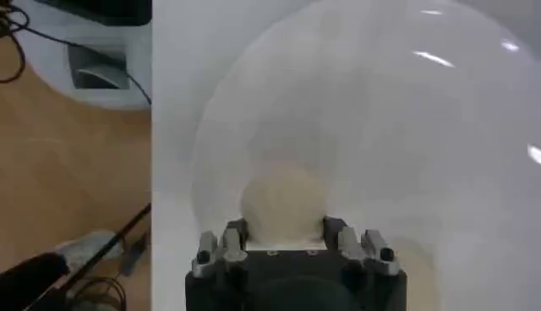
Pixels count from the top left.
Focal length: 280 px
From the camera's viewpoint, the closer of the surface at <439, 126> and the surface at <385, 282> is the surface at <385, 282>.
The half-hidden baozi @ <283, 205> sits one hundred ninety-three millimetres from the camera.
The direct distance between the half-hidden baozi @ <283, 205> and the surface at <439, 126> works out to one hundred fifty-four millimetres.
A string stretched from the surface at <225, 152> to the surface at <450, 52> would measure two hundred two millimetres.
